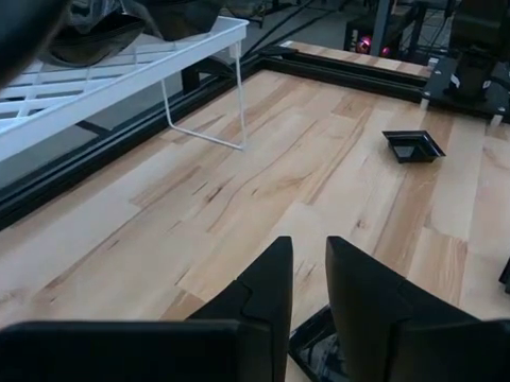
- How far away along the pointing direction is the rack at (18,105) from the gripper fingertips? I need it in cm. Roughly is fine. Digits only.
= 13
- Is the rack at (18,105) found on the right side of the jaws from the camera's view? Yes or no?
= No
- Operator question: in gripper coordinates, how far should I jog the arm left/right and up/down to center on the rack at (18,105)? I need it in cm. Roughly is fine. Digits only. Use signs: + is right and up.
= (-18, 3)
